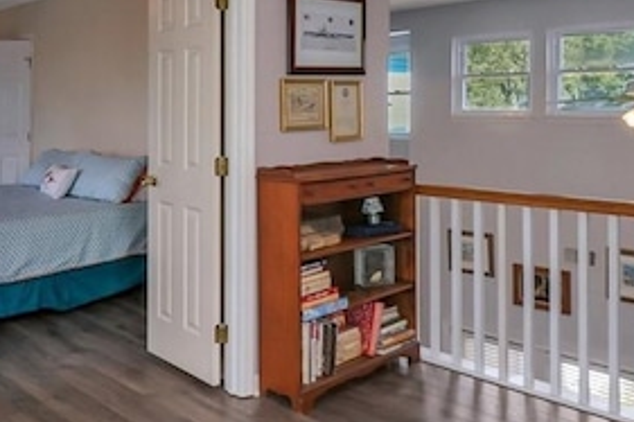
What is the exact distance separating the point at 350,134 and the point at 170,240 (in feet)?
3.54

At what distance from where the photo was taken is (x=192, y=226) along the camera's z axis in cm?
313

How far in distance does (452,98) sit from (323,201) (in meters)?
4.72

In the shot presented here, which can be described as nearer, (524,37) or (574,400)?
(574,400)

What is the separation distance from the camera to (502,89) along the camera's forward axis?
6852mm

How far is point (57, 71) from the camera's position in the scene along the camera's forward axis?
18.7 feet

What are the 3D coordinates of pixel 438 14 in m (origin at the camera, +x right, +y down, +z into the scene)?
(1.37, -2.25, 7.20)

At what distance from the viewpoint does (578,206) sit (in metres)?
2.90

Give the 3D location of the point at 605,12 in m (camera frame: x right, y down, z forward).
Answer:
(2.64, -1.85, 5.96)

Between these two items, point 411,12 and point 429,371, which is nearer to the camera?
point 429,371

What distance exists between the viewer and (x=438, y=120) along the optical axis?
736cm

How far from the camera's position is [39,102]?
5.92 m

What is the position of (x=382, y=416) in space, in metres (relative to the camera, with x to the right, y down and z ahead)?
(0.26, 0.84, 2.92)

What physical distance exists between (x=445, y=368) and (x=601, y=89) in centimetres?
395

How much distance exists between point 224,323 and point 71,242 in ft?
5.29

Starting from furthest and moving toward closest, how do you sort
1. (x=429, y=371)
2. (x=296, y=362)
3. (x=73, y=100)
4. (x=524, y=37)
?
(x=524, y=37) → (x=73, y=100) → (x=429, y=371) → (x=296, y=362)

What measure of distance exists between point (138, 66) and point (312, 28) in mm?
2245

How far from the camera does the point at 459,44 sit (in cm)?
709

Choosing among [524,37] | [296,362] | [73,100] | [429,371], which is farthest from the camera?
[524,37]

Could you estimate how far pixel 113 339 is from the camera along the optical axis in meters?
3.73

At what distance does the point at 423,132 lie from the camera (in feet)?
24.7

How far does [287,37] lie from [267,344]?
1414 mm

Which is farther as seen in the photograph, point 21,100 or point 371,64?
point 21,100
